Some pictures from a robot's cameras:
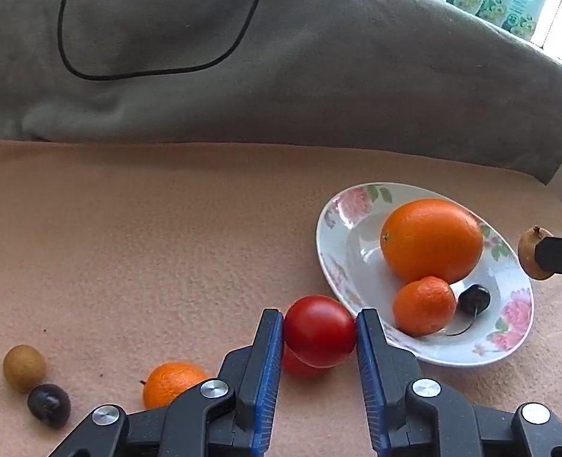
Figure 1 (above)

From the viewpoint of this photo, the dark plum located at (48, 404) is 13.8cm away.
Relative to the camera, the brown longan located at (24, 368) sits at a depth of 14.6cm.
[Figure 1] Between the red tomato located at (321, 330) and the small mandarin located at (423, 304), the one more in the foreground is the red tomato.
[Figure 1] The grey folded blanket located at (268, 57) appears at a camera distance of 27.3cm.
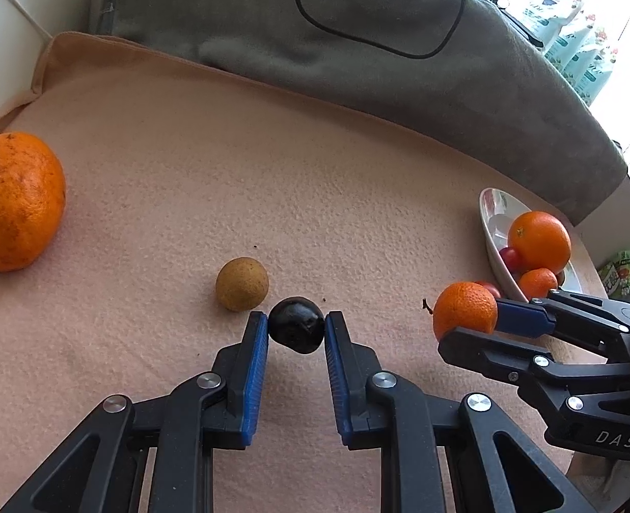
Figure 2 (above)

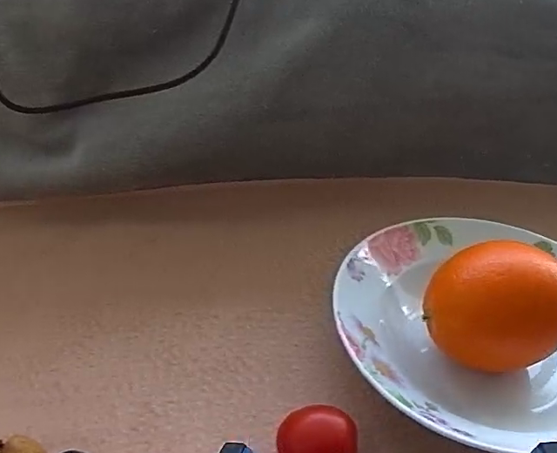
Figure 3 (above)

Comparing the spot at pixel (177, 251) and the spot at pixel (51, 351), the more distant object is the spot at pixel (177, 251).
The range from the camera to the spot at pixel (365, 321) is 25.3cm.
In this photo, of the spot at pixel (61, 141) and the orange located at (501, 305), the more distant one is the spot at pixel (61, 141).
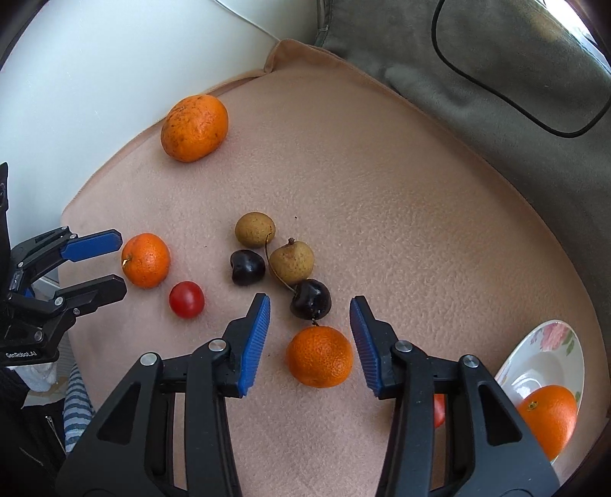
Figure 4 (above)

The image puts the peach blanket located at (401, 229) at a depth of 16.5cm.
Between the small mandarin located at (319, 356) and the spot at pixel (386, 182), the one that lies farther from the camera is the spot at pixel (386, 182).
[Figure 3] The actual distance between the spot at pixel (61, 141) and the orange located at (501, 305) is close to 29.1cm.
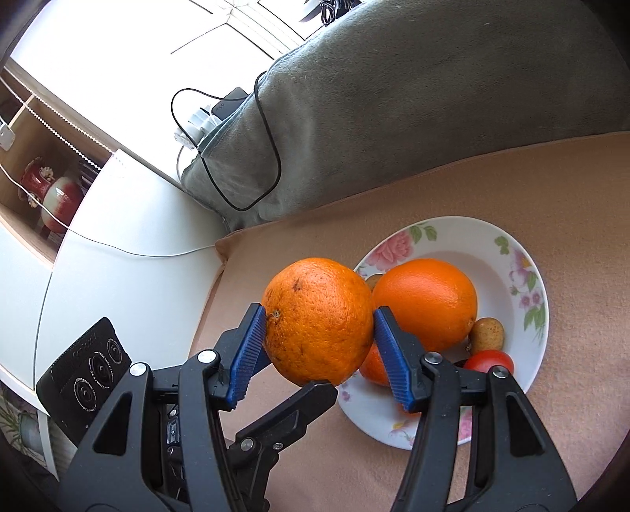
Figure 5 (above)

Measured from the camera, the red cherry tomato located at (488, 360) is 9.8cm away.
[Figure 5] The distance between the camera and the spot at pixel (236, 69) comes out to 65.6cm.
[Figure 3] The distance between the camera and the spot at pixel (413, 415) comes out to 19.4cm.
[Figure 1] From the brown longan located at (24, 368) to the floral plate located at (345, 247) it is 22.3cm.
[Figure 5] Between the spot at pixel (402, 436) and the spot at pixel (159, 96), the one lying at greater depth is the spot at pixel (159, 96).
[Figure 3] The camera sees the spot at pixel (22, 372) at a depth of 24.5cm.
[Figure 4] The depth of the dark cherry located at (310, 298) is 13.3cm.
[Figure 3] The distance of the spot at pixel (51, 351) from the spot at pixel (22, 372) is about 2.0cm.
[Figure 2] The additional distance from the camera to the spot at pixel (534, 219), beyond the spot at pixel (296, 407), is 10.8cm.
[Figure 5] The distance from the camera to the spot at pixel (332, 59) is 15.1cm.
